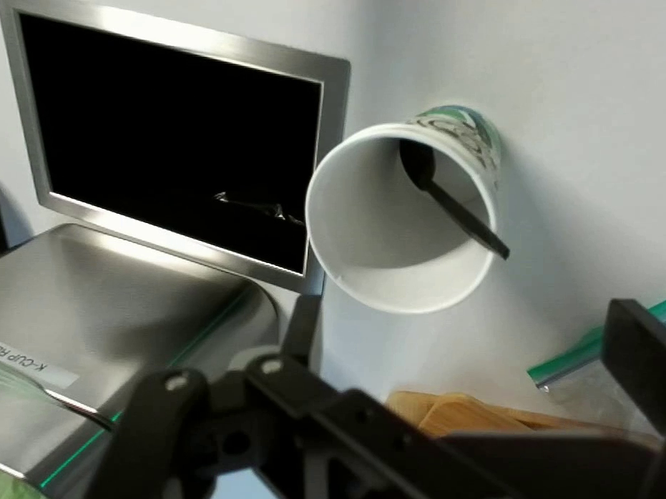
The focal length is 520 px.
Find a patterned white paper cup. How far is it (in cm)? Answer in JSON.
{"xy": [356, 221], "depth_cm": 27.7}
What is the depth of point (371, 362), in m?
0.444
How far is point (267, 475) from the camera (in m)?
0.113
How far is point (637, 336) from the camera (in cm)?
14.0
